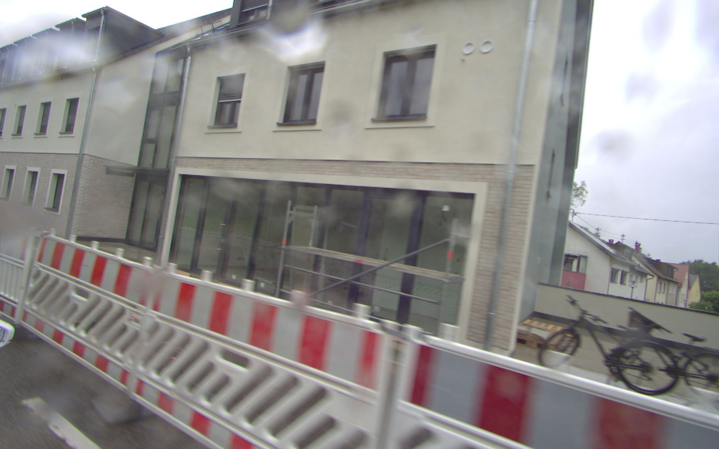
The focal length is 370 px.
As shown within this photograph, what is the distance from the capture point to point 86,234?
43.9 ft

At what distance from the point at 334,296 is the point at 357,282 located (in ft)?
10.5

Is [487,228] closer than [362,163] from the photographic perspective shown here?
Yes

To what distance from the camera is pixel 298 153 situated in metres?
8.06

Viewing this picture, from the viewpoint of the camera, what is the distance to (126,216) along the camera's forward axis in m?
14.5

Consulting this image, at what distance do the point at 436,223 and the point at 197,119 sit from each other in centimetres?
696

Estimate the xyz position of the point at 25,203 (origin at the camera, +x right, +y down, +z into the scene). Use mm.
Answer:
(-14251, -1275, 15704)

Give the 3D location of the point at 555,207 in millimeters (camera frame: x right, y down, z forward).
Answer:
(7179, -947, 13664)

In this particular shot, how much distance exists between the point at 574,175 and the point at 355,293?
42.0 ft

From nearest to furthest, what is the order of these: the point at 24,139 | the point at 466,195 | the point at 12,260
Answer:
the point at 12,260 < the point at 466,195 < the point at 24,139

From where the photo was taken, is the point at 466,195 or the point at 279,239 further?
the point at 279,239

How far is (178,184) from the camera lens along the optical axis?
10.2m

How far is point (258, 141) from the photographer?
345 inches

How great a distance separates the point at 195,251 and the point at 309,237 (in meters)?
3.75

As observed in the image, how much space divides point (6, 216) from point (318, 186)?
17.2m

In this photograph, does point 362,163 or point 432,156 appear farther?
point 362,163

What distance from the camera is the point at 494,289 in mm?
5603

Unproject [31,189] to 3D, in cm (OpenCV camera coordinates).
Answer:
(-1408, -185, 1579)

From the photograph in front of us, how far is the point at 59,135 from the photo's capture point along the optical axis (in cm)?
1447

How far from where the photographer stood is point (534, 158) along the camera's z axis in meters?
5.58

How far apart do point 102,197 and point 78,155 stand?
166 cm

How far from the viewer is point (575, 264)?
33.6m

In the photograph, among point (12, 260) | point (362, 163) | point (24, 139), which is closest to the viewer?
point (12, 260)
